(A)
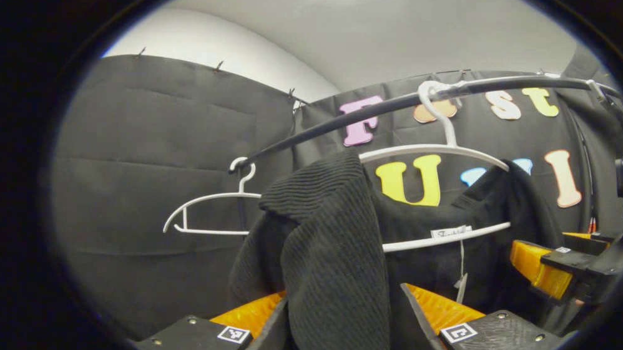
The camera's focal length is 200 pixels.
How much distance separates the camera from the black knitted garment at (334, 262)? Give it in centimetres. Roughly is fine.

Approximately 10 cm.

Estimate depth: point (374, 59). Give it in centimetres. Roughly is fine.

Its depth is about 219 cm.

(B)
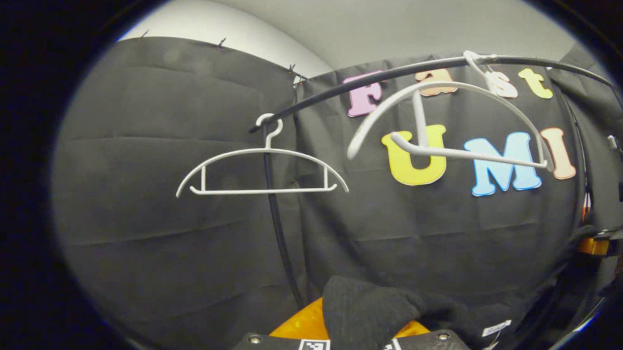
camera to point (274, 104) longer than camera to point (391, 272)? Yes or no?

yes

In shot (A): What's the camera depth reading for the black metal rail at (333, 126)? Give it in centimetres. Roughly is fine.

Looks like 30 cm.

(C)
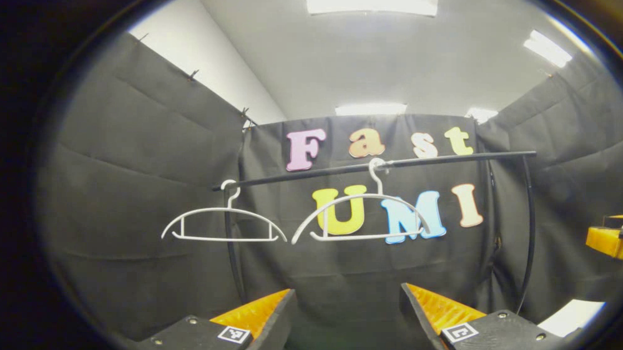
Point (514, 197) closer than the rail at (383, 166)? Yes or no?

no

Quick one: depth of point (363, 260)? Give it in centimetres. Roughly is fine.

Somewhere near 96 cm.

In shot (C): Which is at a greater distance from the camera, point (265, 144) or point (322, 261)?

Looks like point (265, 144).

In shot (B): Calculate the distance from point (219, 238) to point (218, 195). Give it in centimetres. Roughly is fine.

Looks like 20 cm.

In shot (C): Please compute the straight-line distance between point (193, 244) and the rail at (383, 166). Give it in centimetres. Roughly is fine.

My estimate is 98 cm.

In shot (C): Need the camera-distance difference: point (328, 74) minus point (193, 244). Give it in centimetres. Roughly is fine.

By about 164 cm.

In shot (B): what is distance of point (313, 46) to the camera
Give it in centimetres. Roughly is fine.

Around 227 cm.

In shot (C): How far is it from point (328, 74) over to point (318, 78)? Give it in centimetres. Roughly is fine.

About 17 cm apart.

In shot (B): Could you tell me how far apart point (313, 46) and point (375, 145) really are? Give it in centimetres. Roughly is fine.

Close to 232 cm.

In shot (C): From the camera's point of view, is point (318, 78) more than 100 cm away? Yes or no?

yes

